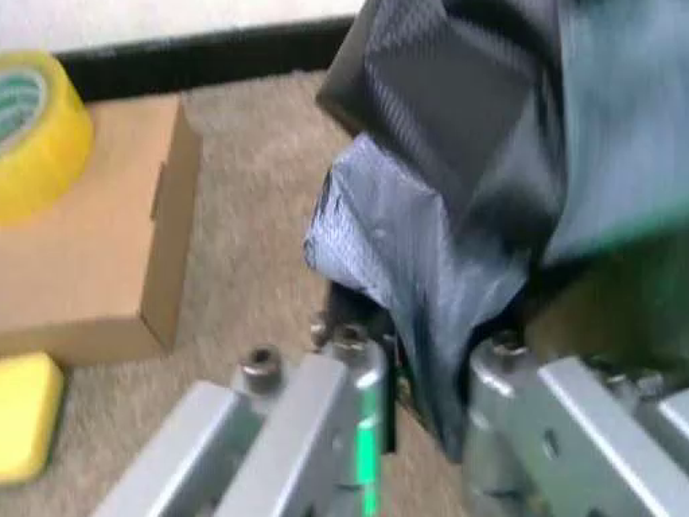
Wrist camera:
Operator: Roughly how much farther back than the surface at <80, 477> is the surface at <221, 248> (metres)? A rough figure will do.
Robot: 0.10
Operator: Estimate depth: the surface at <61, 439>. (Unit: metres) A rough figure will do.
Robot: 0.36
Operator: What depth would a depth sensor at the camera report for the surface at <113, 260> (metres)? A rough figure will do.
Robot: 0.37
